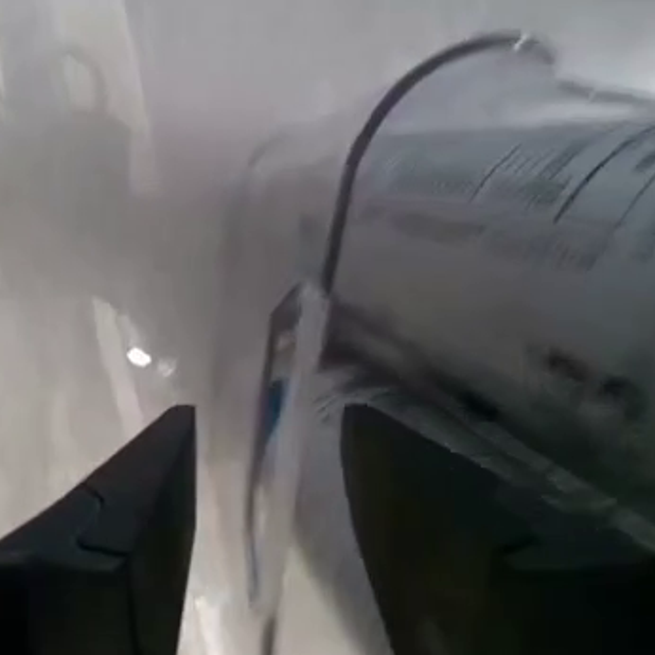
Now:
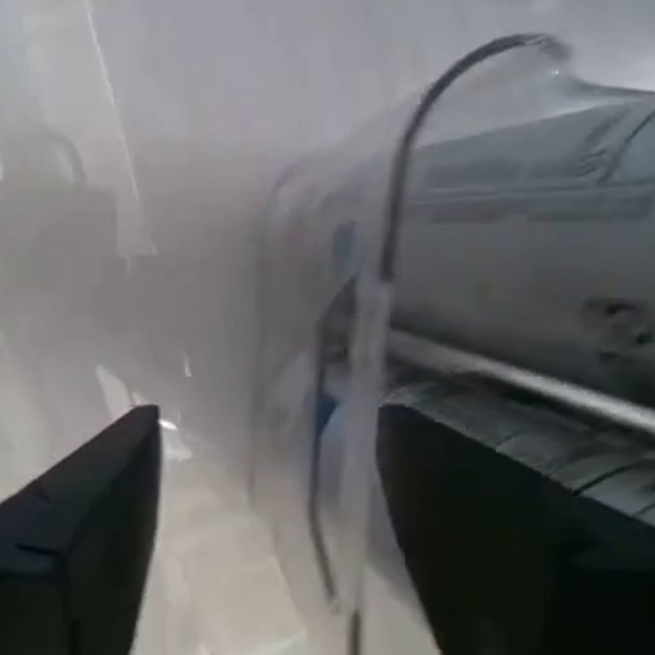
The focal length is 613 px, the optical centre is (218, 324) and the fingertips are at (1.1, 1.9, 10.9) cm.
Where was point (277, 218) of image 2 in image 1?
[253, 193]
